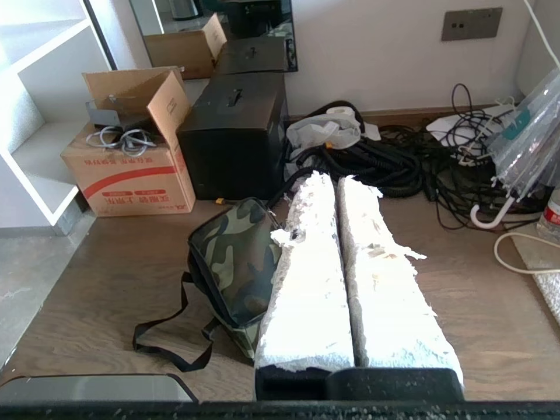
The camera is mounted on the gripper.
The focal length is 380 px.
From the camera, how far is the surface at x=436, y=135?
Answer:
1.211 metres.
Could you work out the distance between the surface at x=313, y=119 and the surface at x=436, y=135?
Answer:
0.408 metres.
Which one is closer to the lens, the surface at x=169, y=328 or the surface at x=370, y=131, in this image?
Answer:
The surface at x=169, y=328.
From this vantage point, how far off is the surface at x=180, y=192?
Answer:
1.115 metres.
